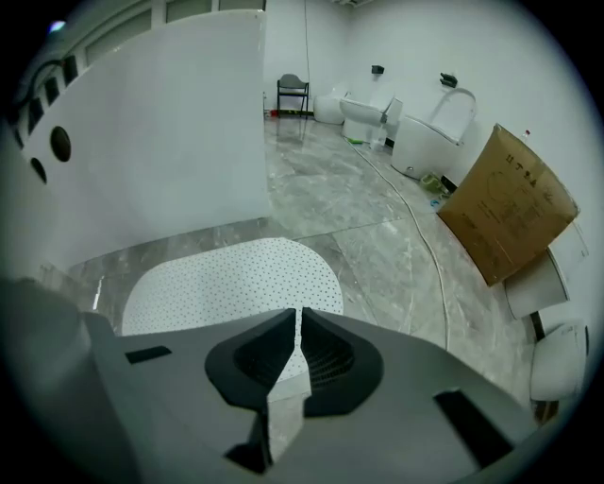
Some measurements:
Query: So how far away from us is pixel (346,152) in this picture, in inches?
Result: It's 43.3 inches away.
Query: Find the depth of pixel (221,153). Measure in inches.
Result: The depth is 12.2 inches.
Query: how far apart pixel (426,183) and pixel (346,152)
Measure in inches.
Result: I get 28.5 inches.
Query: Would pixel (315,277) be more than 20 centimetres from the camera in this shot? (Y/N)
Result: Y
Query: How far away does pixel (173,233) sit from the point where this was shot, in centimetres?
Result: Somewhere near 41.7 centimetres.
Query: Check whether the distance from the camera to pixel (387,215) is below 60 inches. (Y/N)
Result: Y
